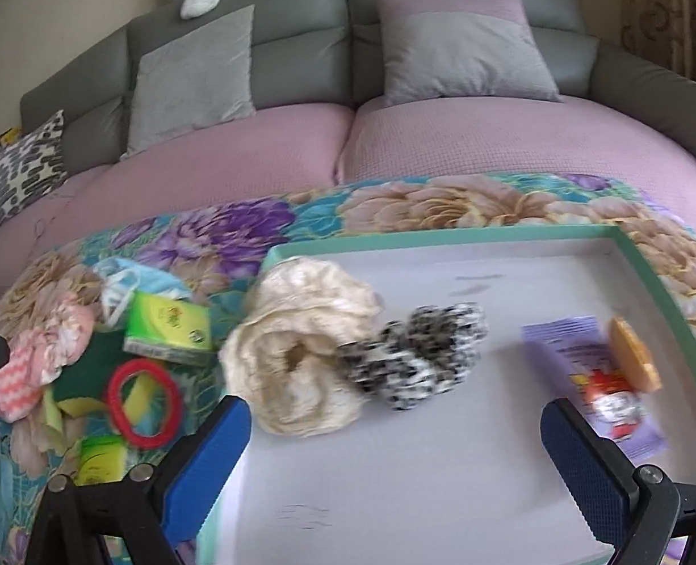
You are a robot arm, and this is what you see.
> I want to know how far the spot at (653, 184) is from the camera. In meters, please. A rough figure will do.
0.38 meters.
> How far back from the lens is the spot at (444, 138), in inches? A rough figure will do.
19 inches.
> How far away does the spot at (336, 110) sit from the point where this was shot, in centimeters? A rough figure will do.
81 centimeters.
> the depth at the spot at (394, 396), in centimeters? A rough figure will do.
16 centimeters.
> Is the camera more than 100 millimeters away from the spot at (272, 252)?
Yes.
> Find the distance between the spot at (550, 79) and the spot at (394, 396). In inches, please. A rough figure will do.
32 inches.
